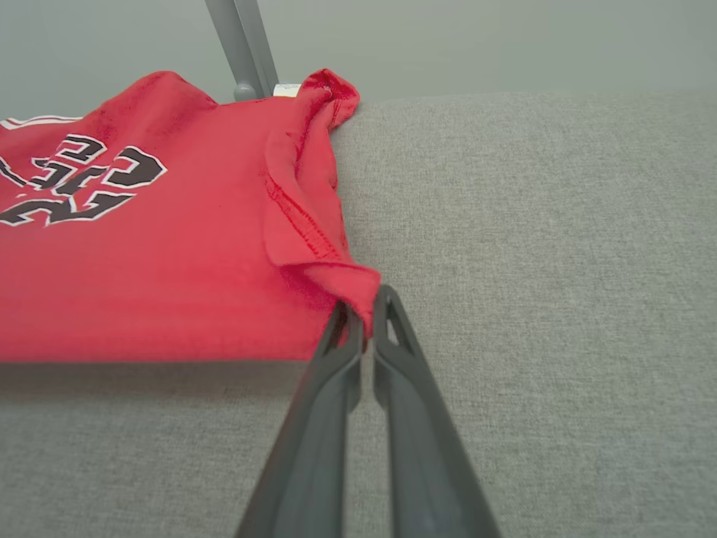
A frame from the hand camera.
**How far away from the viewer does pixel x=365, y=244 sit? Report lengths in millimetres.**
approx. 211 mm

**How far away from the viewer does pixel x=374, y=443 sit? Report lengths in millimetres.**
approx. 150 mm

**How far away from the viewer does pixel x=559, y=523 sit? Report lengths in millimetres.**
approx. 133 mm

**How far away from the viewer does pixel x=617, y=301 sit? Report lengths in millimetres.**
approx. 180 mm

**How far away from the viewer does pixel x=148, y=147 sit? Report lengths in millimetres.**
approx. 255 mm

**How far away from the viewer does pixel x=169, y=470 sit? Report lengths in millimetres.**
approx. 152 mm

